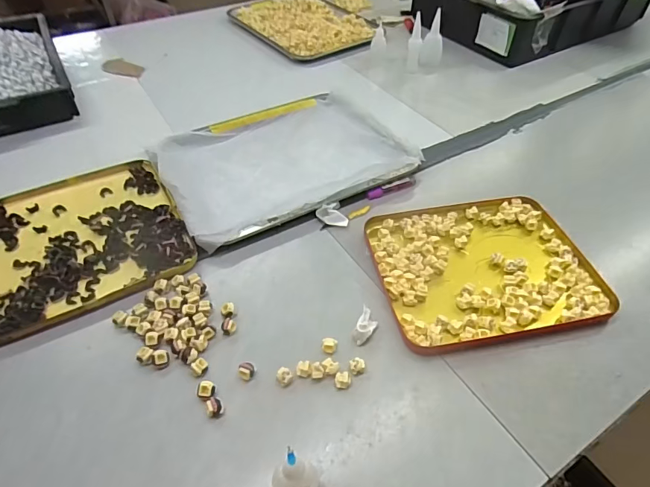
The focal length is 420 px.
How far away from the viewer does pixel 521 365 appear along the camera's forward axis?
42.7cm

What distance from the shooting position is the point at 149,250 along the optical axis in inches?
20.23

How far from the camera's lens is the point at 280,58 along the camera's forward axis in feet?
2.933

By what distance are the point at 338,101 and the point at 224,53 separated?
0.334 metres

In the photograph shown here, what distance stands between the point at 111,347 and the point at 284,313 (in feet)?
0.587

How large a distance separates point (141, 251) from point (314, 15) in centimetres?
81.0

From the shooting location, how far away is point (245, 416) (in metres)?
0.393

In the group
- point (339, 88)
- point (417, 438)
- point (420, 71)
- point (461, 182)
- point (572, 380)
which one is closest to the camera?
point (417, 438)

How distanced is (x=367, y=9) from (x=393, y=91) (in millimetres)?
343

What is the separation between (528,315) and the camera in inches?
18.06

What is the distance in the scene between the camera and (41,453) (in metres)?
0.359

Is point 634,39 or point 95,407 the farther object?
point 634,39

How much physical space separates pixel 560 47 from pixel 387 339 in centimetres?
83.5

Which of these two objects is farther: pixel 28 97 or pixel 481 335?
pixel 28 97

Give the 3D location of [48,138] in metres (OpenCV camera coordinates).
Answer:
(-0.440, -0.168, 0.677)

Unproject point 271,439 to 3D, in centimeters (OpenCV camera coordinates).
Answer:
(-4.7, 17.4, 37.7)

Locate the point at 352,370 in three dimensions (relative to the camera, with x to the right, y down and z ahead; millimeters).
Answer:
(27, 125, 417)

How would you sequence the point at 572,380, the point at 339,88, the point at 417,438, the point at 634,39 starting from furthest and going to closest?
the point at 634,39 > the point at 339,88 > the point at 572,380 > the point at 417,438

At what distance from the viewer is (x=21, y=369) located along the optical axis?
0.410 metres

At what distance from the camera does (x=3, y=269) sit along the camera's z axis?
1.623ft

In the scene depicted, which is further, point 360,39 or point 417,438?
point 360,39

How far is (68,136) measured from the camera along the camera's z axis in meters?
0.702

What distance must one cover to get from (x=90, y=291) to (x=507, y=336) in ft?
1.514
